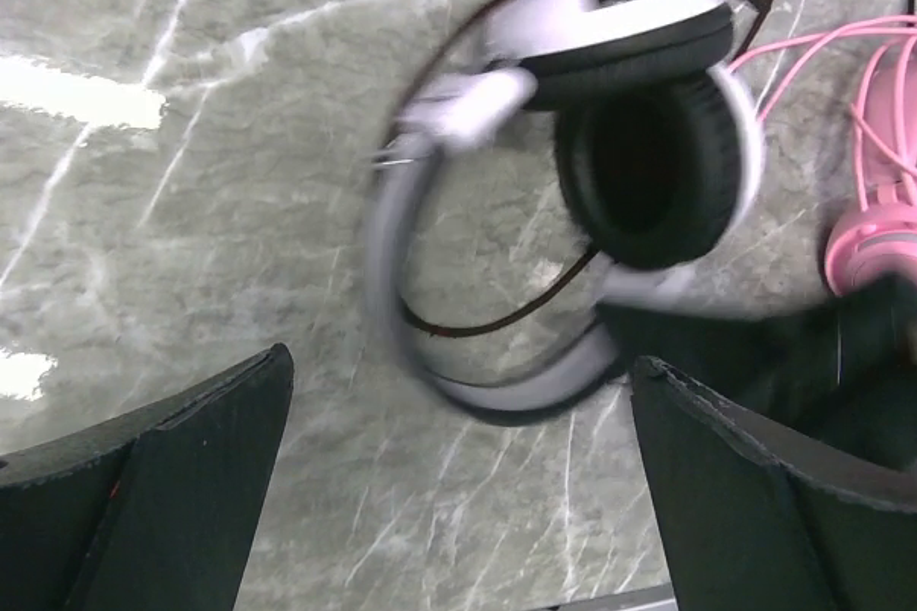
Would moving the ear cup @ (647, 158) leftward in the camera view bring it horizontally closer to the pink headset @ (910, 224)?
no
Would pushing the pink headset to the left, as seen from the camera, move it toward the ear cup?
yes
